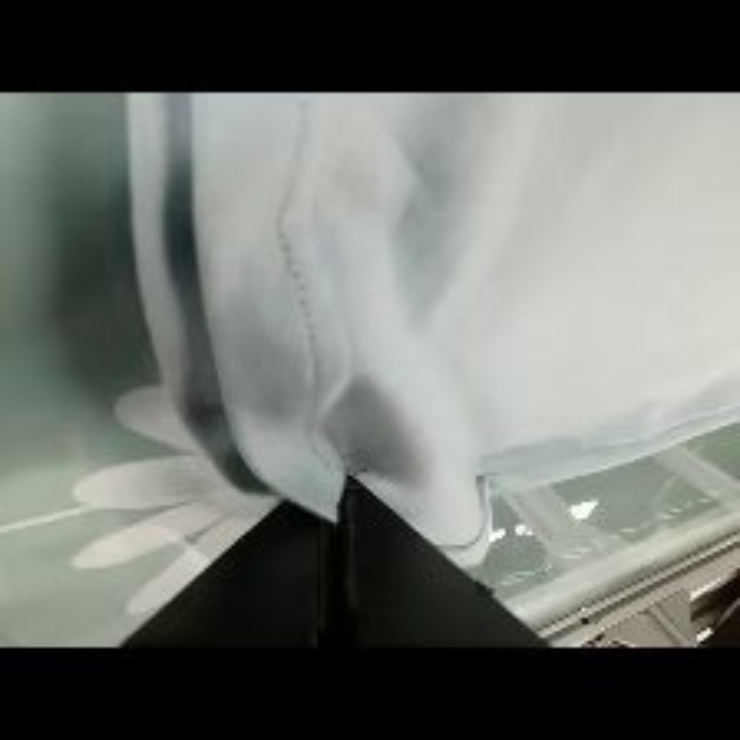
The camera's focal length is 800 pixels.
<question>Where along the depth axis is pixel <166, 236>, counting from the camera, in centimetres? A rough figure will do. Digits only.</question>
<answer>12</answer>
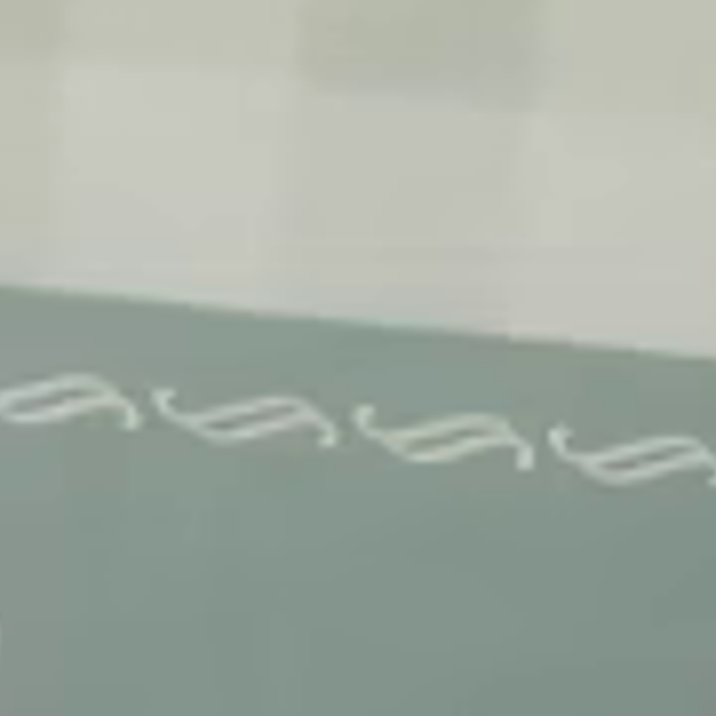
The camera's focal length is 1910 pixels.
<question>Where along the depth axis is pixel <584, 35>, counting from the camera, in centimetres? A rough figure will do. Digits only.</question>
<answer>32</answer>
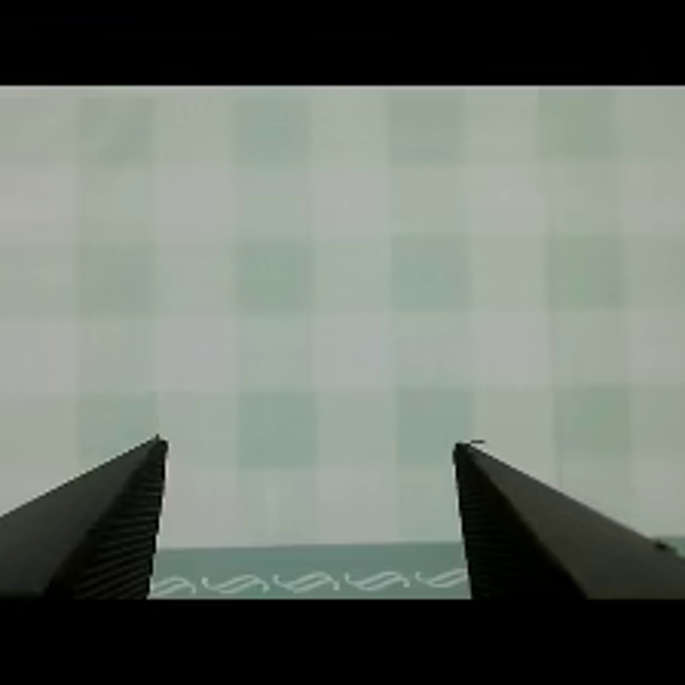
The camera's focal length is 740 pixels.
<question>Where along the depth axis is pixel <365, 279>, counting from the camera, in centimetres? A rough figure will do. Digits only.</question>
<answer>37</answer>
